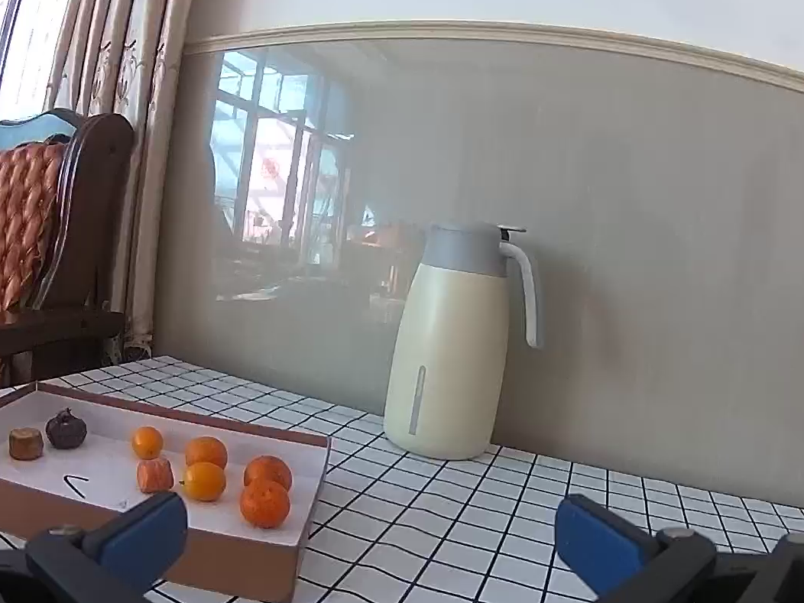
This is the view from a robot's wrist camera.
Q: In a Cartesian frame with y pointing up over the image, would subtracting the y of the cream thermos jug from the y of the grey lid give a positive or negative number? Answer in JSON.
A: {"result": "positive"}
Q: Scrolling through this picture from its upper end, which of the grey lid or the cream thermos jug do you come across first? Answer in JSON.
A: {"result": "the grey lid"}
